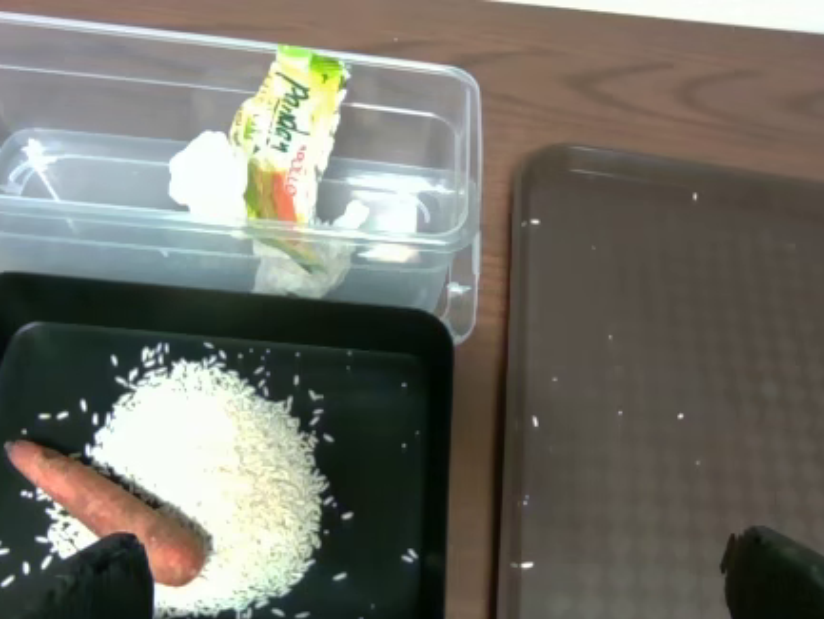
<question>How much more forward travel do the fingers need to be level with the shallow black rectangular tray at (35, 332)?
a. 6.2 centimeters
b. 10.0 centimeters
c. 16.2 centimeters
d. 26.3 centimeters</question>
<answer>d. 26.3 centimeters</answer>
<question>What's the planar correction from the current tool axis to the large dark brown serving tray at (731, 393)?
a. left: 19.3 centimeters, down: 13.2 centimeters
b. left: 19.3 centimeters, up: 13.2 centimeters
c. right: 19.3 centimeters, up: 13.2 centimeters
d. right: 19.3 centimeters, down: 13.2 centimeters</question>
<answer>d. right: 19.3 centimeters, down: 13.2 centimeters</answer>
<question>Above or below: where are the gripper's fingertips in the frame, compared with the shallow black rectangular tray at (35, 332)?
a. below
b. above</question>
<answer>a. below</answer>
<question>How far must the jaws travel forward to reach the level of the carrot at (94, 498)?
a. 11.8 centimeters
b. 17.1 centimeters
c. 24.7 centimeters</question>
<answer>b. 17.1 centimeters</answer>
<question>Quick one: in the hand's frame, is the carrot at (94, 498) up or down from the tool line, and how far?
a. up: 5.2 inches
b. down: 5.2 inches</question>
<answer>b. down: 5.2 inches</answer>
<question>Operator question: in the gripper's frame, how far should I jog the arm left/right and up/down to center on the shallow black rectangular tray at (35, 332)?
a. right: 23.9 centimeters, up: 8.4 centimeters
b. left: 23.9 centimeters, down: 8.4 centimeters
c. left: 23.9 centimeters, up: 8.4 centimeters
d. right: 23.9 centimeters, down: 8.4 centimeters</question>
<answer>b. left: 23.9 centimeters, down: 8.4 centimeters</answer>
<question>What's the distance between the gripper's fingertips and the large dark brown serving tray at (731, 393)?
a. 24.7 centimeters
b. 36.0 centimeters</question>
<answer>b. 36.0 centimeters</answer>
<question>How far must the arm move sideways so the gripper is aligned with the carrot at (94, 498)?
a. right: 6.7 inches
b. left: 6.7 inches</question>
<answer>b. left: 6.7 inches</answer>
